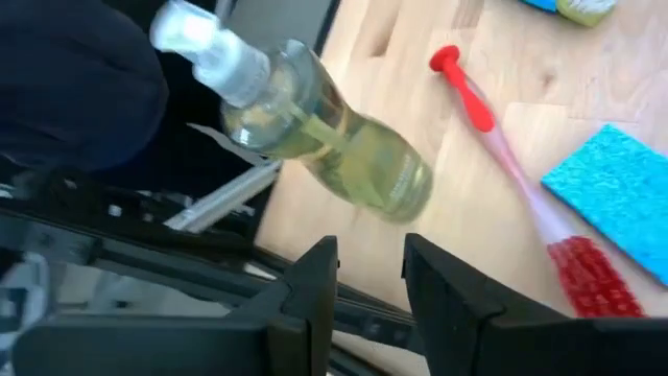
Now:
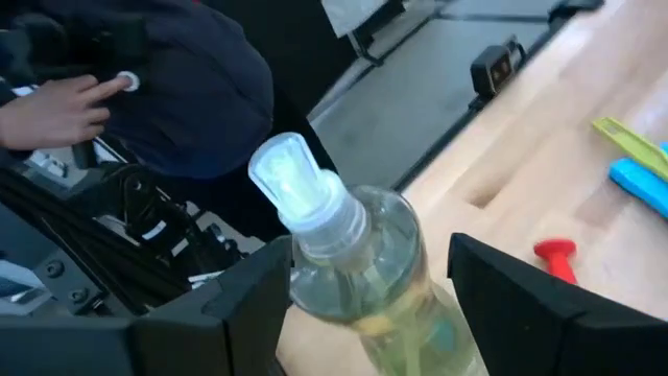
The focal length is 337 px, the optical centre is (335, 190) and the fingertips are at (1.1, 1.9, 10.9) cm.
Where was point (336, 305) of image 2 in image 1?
[271, 137]
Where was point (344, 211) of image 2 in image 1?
[247, 56]
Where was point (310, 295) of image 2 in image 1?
[251, 140]
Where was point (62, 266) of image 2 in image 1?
[48, 235]
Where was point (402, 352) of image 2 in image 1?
[351, 173]
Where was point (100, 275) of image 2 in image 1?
[86, 231]
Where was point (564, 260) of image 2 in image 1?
[453, 64]
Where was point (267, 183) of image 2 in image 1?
[177, 51]
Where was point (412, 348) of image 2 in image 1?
[359, 168]
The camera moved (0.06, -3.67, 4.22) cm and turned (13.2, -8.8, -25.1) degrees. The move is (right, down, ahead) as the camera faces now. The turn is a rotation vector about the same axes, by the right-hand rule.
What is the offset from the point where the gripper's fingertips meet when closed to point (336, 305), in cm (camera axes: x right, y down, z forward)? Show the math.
Match in image 1: (271, 137)
Lens distortion: small
Corrected for the turn = (271, 137) rotated by (-13.2, 8.8, 25.1) degrees = (334, 203)
Disparity in y = 203 - 305 = -102 px
Pixels from centre = 203 - 190 = 13 px
Depth = (focal length * move down - pixels from centre * move ahead) / disparity = (337 * (-3.67) - 13 * 4.22) / (-102) = (-1236.79 - 54.86) / (-102) = -1291.65 / (-102) = 12.7 cm
Right of the camera = (x - centre x) * depth / focal length = (336 - 335) * 12.7 / 337 = 0.0 cm
Down from the camera = (y - centre y) * depth / focal length = (305 - 190) * 12.7 / 337 = 4.3 cm
Offset = (right, down, depth) - fingertips = (0.0, 4.3, 12.7) - (1.1, 1.9, 10.9) = (-1.1, 2.4, 1.8) cm
Would closing now pinch that exact spot? no
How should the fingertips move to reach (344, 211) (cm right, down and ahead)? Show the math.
Match in image 1: (247, 56)
Lens distortion: small
Corrected for the turn = (247, 56) rotated by (-13.2, 8.8, 25.1) degrees = (347, 128)
Disparity in y = 128 - 211 = -83 px
Pixels from centre = 128 - 190 = -62 px
Depth = (focal length * move down - pixels from centre * move ahead) / disparity = (337 * (-3.67) - (-62) * 4.22) / (-83) = (-1236.79 - (-261.64)) / (-83) = -975.15 / (-83) = 11.7 cm
Right of the camera = (x - centre x) * depth / focal length = (344 - 335) * 11.7 / 337 = 0.3 cm
Down from the camera = (y - centre y) * depth / focal length = (211 - 190) * 11.7 / 337 = 0.7 cm
Offset = (right, down, depth) - fingertips = (0.3, 0.7, 11.7) - (1.1, 1.9, 10.9) = (-0.8, -1.2, 0.8) cm
Would closing now pinch that exact spot? maybe
